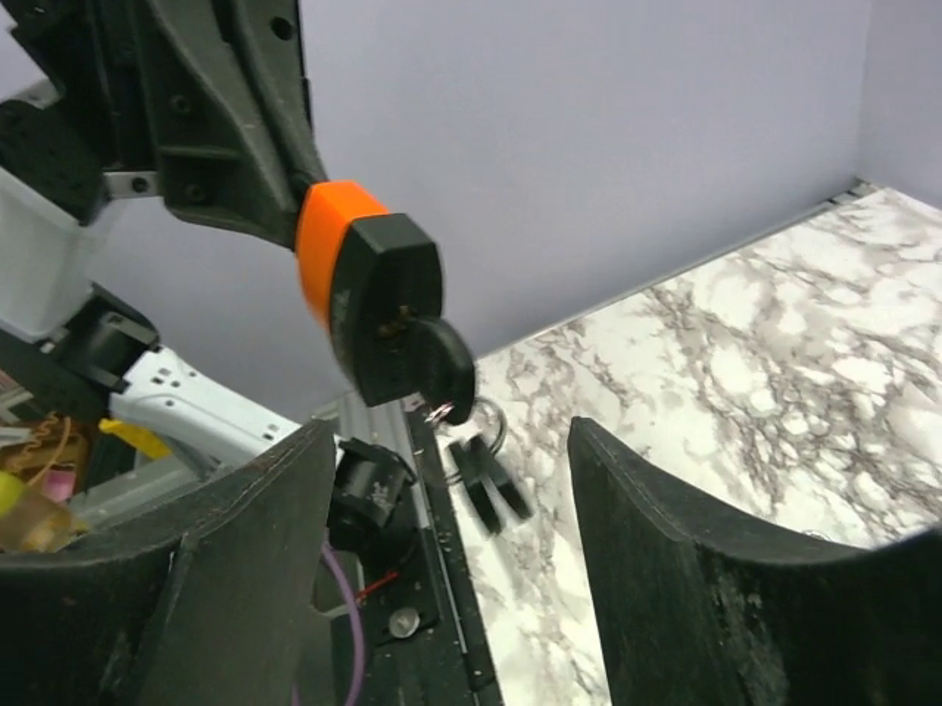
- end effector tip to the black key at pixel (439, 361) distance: 3.1 centimeters
